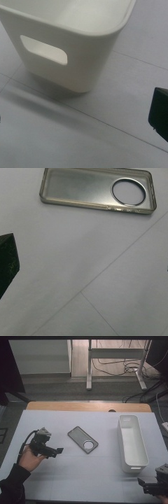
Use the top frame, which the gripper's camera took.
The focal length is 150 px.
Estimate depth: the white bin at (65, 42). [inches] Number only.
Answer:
4
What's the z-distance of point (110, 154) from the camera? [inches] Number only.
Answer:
6
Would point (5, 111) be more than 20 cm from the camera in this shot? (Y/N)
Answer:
N.
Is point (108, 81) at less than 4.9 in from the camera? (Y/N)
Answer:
N.
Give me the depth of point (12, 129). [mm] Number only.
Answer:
147
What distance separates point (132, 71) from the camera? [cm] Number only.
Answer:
19
